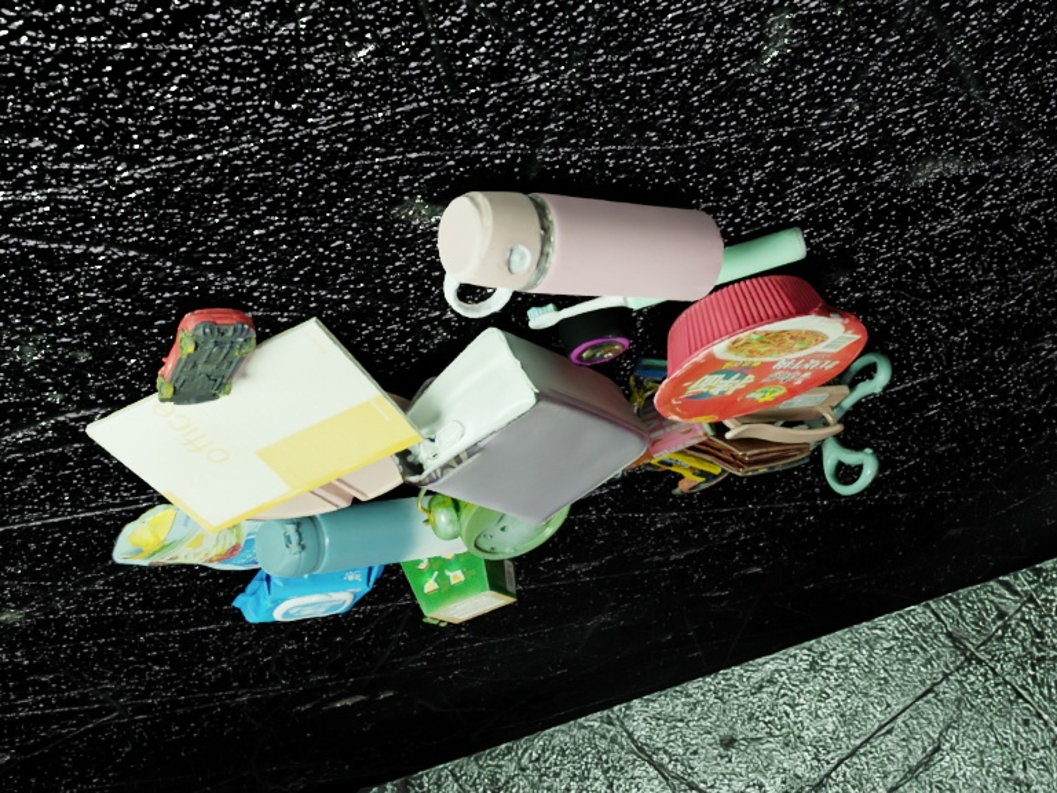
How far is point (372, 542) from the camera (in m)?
1.197
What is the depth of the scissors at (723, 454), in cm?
144.5
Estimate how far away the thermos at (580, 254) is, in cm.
85.5
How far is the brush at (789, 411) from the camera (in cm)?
126.1
